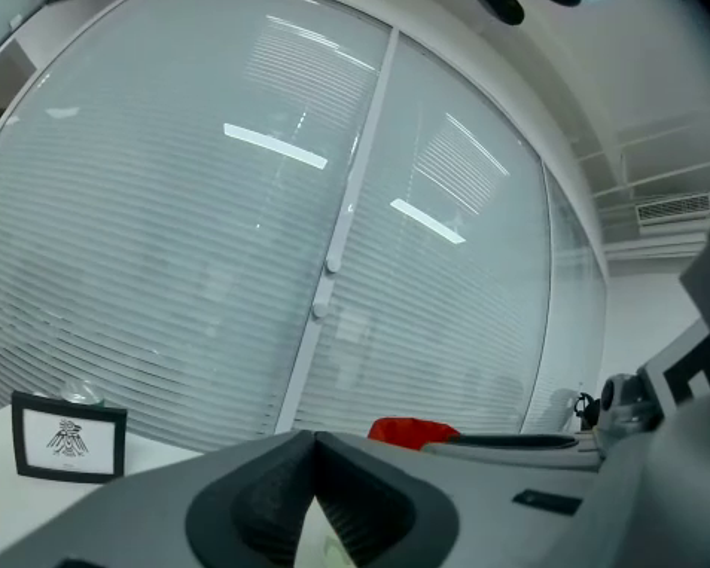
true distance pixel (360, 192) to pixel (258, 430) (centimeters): 56.7
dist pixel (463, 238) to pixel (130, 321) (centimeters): 84.7
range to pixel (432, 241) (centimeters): 60.4
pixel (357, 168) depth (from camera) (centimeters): 51.0
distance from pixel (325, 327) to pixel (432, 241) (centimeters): 37.0
